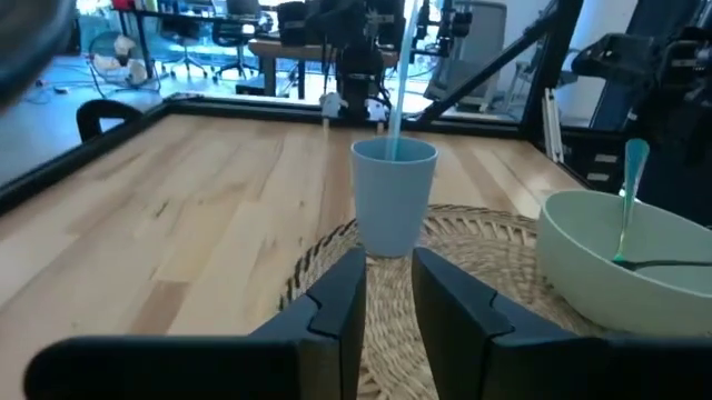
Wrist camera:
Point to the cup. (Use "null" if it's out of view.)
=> 392,193
